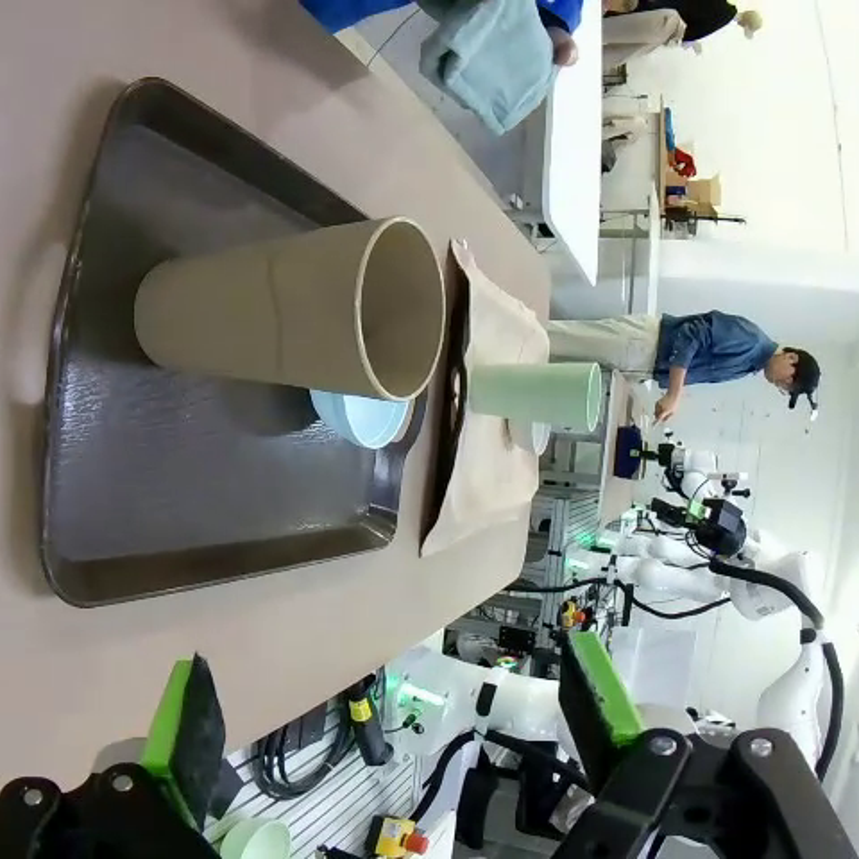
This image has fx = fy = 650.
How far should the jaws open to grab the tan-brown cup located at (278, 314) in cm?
7.1 cm.
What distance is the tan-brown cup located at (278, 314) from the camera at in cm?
27.7 cm.
